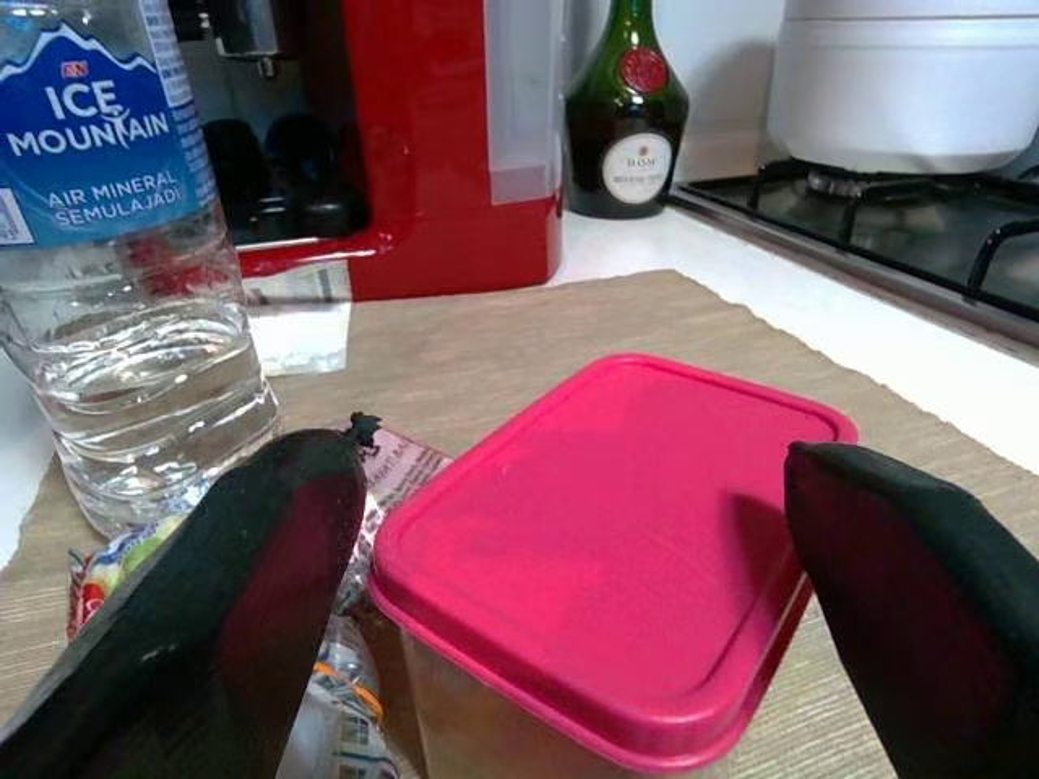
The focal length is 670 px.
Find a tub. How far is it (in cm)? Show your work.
Position in the image: (611, 544)
Edges: (385, 519), (791, 639)
Size in the image = sqrt((791 - 385)^2 + (639 - 519)^2) = 423 px
True size ≈ 6.5 cm
Distance = focal length * true size / size in the image = 670 * 6.5 / 423 = 10.3 cm
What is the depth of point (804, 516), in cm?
9.5
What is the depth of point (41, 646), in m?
0.176
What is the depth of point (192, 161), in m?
0.162
